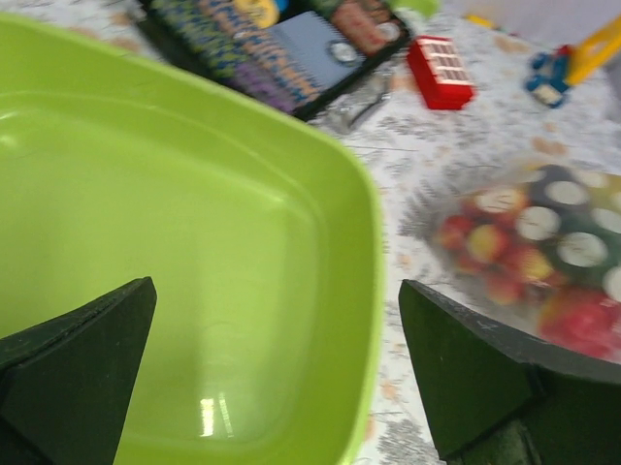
the spot at 9,51 distance from viewpoint (inches) = 11
range offset the spot at 273,114 behind the spot at 440,375 (inches) = 9
the spot at 277,51 range from camera (inches) = 17
depth at the spot at 203,176 (inches) = 15
the spot at 231,361 camera depth (inches) = 13
